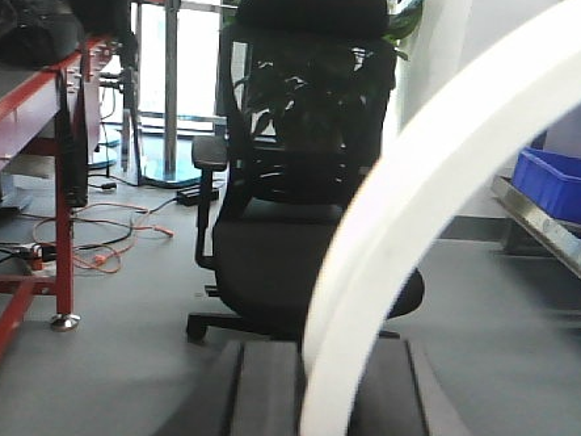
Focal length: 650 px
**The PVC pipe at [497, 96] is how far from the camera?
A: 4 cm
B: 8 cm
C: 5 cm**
B

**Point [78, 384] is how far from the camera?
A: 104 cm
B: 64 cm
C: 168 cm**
C

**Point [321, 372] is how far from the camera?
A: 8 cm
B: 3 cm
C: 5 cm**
A

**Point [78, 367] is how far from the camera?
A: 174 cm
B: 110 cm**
A

